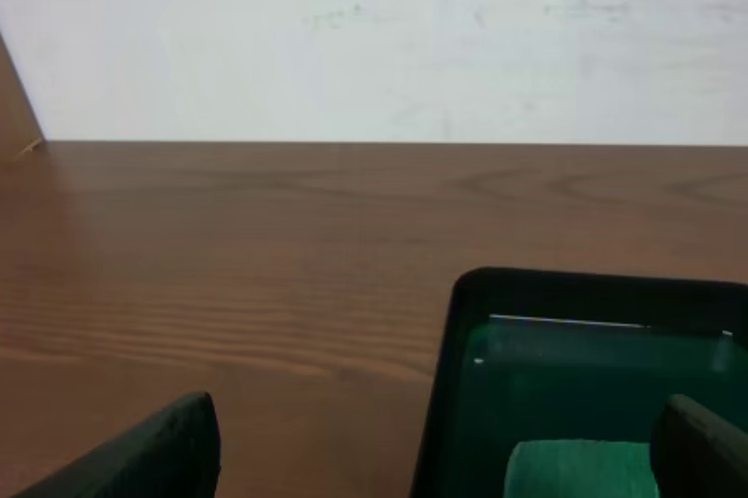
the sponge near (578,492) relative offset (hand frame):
Right by 6 centimetres, down by 12 centimetres, forward by 8 centimetres.
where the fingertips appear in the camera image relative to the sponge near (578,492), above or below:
Above.
